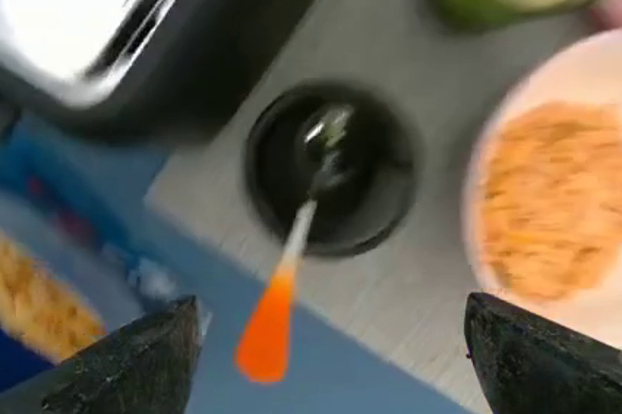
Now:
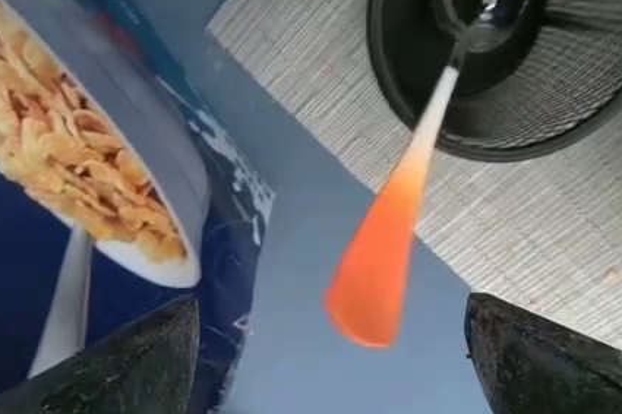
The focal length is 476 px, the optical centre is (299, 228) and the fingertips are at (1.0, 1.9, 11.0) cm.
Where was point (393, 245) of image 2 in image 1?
[279, 313]
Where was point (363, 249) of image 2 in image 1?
[259, 321]
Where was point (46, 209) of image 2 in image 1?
[34, 353]
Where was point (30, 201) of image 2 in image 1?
[24, 350]
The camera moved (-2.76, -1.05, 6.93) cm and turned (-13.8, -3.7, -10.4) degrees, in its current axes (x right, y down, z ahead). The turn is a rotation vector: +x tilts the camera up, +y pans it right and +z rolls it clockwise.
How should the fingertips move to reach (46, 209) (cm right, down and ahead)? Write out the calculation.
In image 1: (34, 353)
Lens distortion: small, but the shift is too small to rely on once the turn is undone
Depth ≈ 11.9 cm
Right of the camera = (x - centre x) * depth / focal length = (46 - 299) * 11.9 / 476 = -6.3 cm
Down from the camera = (y - centre y) * depth / focal length = (209 - 228) * 11.9 / 476 = -0.5 cm
From the fingertips = (right, down, depth) - fingertips = (-6.3, -0.5, 11.9) - (1.0, 1.9, 11.0) = (-7.3, -2.4, 0.9) cm
If I closed now, would that point be between the fingertips? no
